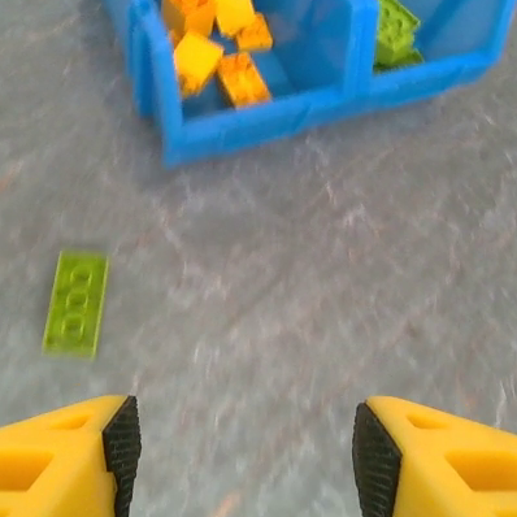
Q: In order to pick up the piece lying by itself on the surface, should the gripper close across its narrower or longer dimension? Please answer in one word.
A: Narrower
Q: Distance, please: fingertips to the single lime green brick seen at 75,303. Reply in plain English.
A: Distance is 0.256 meters.
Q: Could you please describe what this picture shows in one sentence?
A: Two yellow gripper fingers with black pads are positioned over a mottled grey surface, on which a green toy brick lies near a blue divided bin holding orange, yellow and green bricks.
